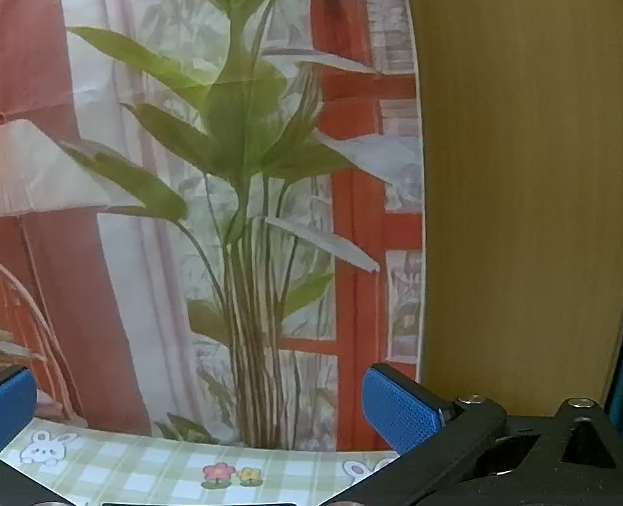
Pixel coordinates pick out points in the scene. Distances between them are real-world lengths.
the spot at 102,109 ↔ the spot at 169,7 distance: 14 centimeters
the spot at 102,109/the spot at 342,392 closer to camera: The spot at 102,109
camera range to the spot at 58,455: 62 centimeters
the spot at 310,470 z distance from camera: 62 centimeters
the spot at 21,125 depth estimate: 53 centimeters
